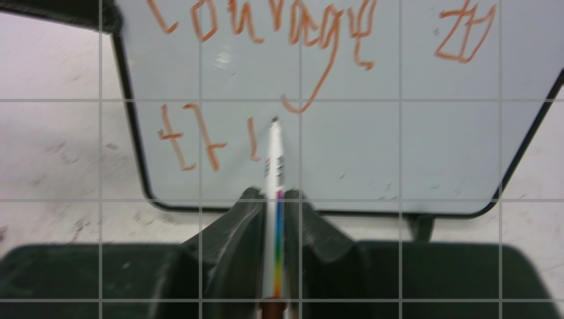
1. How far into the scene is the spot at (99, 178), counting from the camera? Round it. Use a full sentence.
From the viewpoint of this photo, the spot at (99, 178) is 0.28 m away.
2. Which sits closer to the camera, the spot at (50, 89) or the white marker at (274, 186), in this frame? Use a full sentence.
Out of the spot at (50, 89) and the white marker at (274, 186), closest to the camera is the white marker at (274, 186).
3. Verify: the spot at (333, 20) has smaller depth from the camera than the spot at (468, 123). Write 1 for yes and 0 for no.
1
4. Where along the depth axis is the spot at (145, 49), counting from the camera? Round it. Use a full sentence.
The spot at (145, 49) is at a depth of 0.17 m.
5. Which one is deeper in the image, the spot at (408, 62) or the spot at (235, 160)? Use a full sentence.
Comparing how far the spot at (235, 160) and the spot at (408, 62) are from the camera, the farther is the spot at (235, 160).
